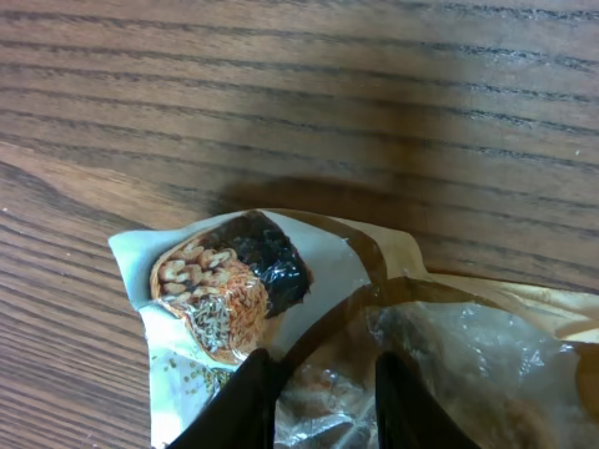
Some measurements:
The Euclidean distance from the gripper fingertips to the packet is 5.4 cm.
